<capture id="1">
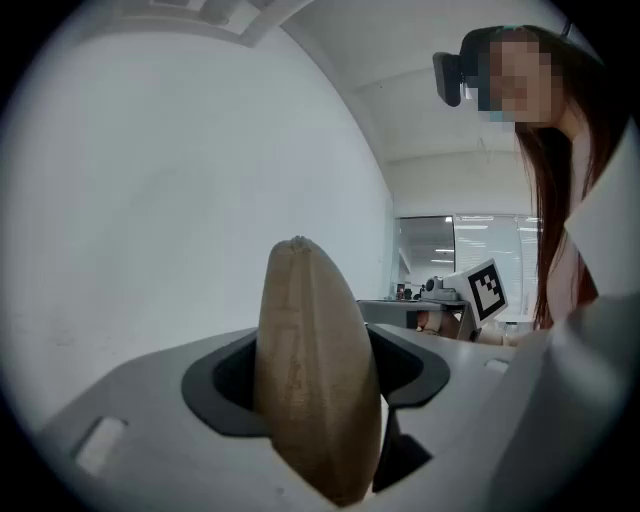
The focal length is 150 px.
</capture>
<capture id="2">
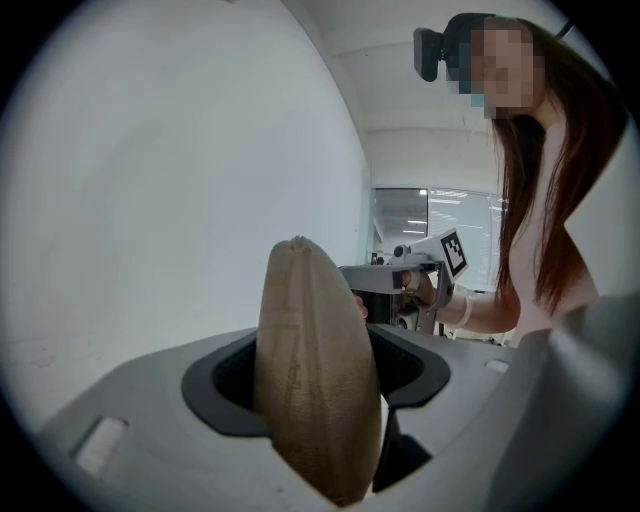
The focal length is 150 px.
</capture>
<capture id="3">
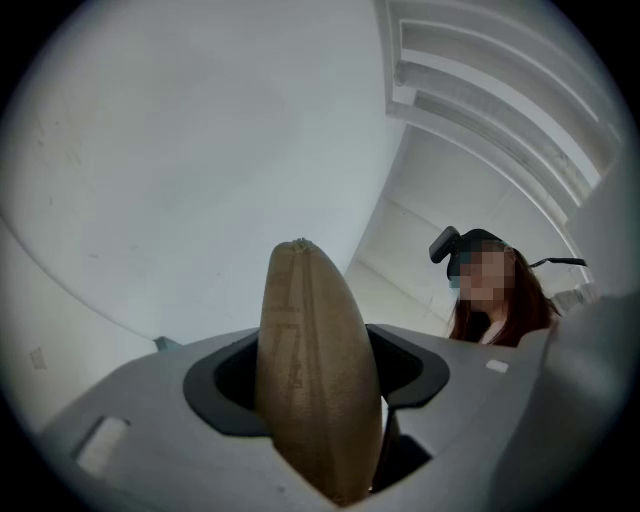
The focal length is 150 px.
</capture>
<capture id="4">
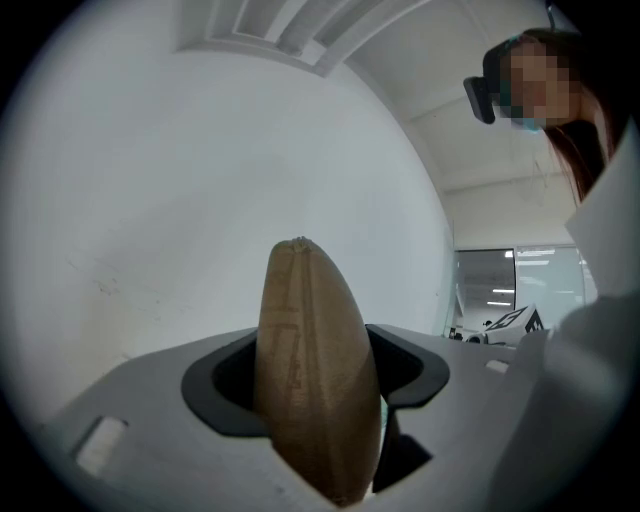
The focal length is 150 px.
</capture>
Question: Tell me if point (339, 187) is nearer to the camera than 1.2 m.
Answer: yes

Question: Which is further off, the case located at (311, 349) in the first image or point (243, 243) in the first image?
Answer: point (243, 243) in the first image

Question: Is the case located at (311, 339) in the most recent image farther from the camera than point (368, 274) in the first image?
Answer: no

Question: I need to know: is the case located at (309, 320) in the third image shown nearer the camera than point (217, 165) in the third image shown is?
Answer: yes

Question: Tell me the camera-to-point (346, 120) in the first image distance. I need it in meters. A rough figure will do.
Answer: roughly 1.00 m

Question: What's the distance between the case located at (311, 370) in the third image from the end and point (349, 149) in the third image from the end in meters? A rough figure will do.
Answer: roughly 1.66 m

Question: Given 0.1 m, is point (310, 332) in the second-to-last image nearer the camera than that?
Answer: yes

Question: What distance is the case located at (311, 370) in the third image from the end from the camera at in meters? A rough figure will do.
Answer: roughly 0.06 m

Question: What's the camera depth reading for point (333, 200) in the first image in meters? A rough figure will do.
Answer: roughly 0.85 m

